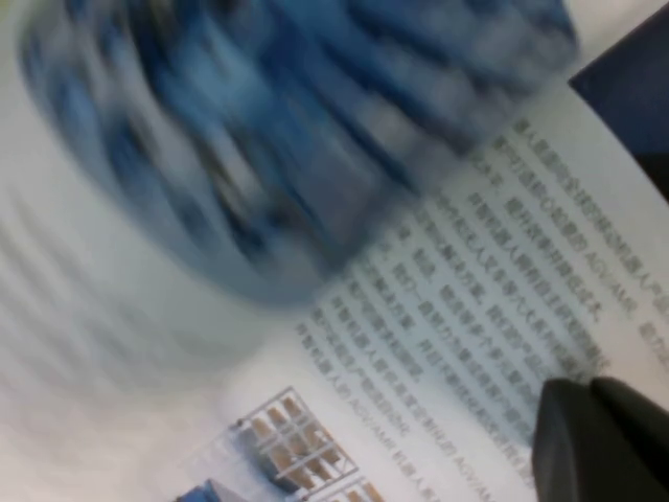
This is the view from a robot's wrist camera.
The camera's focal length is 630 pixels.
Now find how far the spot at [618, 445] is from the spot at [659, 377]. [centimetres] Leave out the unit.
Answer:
3.4
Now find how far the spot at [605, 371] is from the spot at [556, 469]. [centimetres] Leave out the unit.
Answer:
2.7
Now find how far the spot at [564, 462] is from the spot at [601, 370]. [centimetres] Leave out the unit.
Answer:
3.1
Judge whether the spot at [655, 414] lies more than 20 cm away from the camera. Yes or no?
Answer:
No
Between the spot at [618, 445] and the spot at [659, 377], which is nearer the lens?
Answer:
spot at [618, 445]
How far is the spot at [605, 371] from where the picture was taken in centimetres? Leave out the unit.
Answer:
12.3
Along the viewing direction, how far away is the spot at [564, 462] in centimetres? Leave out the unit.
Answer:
9.9
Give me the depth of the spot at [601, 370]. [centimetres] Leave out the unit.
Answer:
12.3
